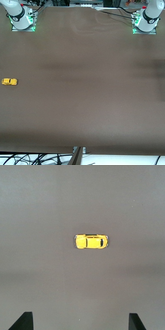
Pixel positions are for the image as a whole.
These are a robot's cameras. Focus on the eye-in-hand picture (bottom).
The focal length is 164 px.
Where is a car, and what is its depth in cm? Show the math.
Position in the image: (91, 241)
Edges: (74, 241), (108, 241)
Size in pixels = 108 - 74 = 34 px
Real size ~ 11.1 cm
Depth = focal length * real size / size in pixels = 164 * 11.1 / 34 = 53.5 cm
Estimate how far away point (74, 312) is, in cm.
65.1
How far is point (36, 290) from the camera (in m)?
0.622
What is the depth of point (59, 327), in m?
0.672
